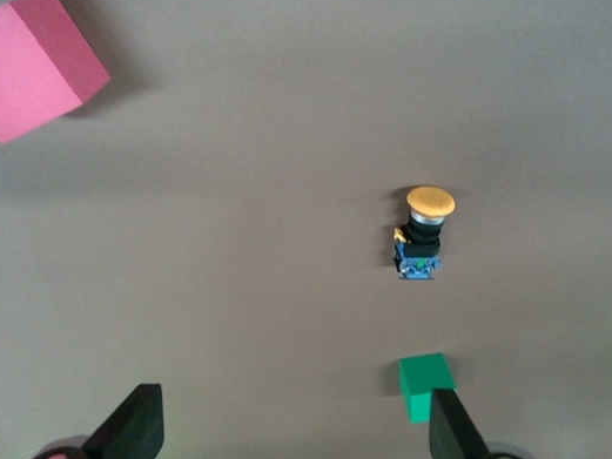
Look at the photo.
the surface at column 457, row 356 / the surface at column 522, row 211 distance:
188 mm
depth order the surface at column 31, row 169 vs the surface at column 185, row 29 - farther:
the surface at column 31, row 169
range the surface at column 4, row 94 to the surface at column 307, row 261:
252 mm
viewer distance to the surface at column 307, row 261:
416 mm
